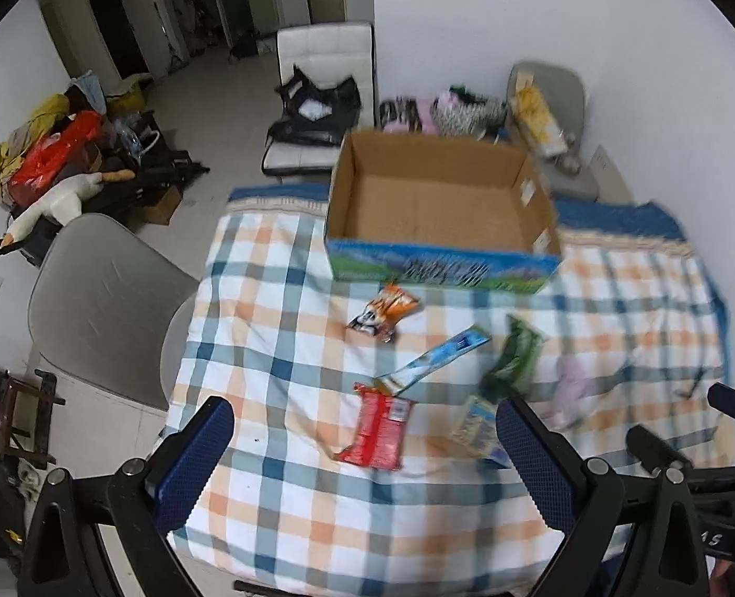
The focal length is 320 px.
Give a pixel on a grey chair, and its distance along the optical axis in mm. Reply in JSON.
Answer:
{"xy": [100, 300], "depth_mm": 548}

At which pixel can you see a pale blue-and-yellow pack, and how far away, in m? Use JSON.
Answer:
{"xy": [479, 428], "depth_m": 0.349}

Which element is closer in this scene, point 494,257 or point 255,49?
point 494,257

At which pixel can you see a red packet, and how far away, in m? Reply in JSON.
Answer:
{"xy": [380, 428], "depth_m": 0.364}

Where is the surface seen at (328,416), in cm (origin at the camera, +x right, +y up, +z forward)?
(-4.9, -15.0, 38.8)

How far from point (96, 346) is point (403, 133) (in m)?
0.779

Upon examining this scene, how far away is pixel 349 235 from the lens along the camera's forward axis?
0.524 meters

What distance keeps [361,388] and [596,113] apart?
147.3 cm

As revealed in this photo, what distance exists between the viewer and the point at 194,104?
222.2 centimetres

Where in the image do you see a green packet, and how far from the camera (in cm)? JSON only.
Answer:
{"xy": [513, 362], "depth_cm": 38.9}

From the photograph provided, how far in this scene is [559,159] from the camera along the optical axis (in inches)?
40.59

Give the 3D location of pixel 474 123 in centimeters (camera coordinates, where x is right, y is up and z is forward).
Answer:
(38.5, 63.1, 98.8)

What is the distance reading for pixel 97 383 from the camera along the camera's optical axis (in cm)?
50.9

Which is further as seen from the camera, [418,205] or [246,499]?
[418,205]

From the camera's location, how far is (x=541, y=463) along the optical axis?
0.075 m

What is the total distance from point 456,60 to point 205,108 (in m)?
2.201

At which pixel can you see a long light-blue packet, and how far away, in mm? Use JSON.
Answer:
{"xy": [437, 360], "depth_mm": 411}

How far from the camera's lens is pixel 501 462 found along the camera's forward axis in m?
0.331

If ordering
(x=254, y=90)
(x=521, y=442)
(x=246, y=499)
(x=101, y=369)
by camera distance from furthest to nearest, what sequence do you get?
1. (x=254, y=90)
2. (x=101, y=369)
3. (x=246, y=499)
4. (x=521, y=442)

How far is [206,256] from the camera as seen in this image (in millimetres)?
1411

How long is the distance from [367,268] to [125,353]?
2.091ft

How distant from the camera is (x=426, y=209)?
1.807 feet

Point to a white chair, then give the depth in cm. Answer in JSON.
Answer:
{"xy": [325, 80], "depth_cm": 109.7}
